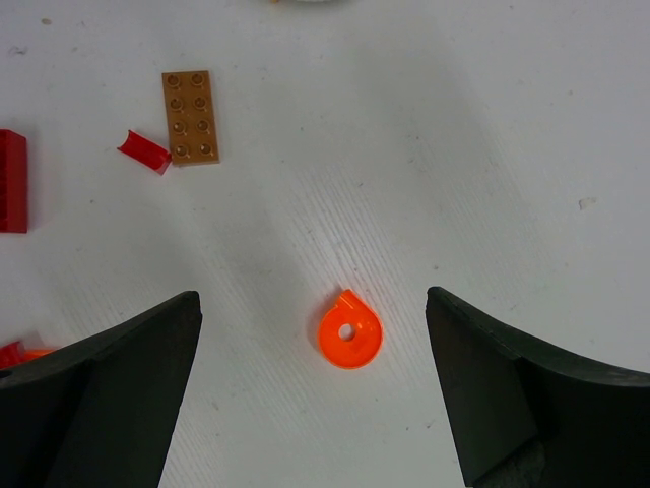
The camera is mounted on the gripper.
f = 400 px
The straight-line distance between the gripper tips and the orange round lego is 14.7 centimetres.
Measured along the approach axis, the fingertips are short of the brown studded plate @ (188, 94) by 17.6 centimetres.
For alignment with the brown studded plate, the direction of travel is left.
